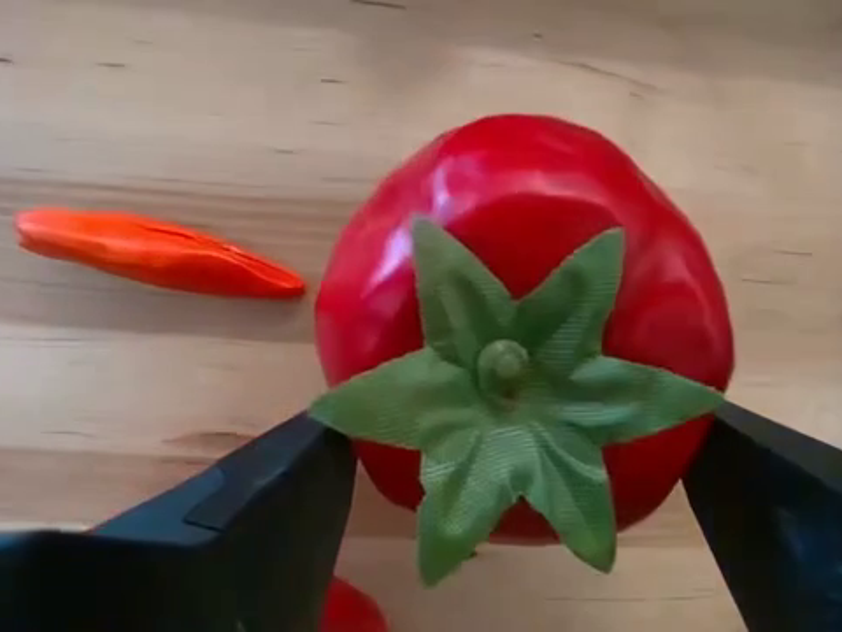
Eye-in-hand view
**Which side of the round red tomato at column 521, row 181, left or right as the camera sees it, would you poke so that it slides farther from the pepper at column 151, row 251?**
left

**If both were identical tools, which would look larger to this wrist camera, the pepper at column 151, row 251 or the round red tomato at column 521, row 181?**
the round red tomato

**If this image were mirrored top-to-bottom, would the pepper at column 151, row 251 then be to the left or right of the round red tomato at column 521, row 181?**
left

